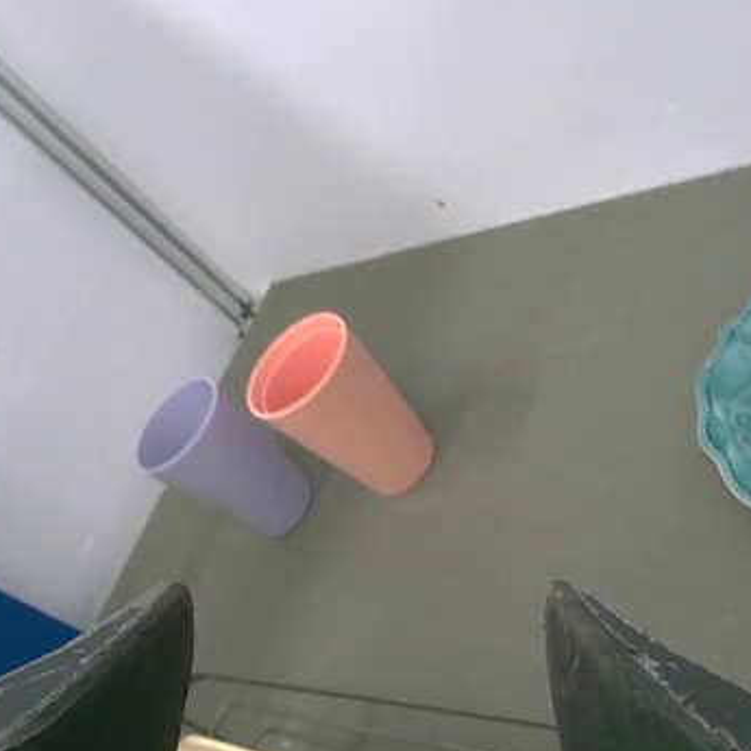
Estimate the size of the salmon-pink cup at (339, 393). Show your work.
Real size ≈ 14.1 cm
Endpoints: (269, 348), (432, 452)
Size in pixels = √((432 − 269)² + (452 − 348)²) = 193 px
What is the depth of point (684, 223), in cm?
61.4
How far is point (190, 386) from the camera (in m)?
0.66
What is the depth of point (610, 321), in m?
0.61
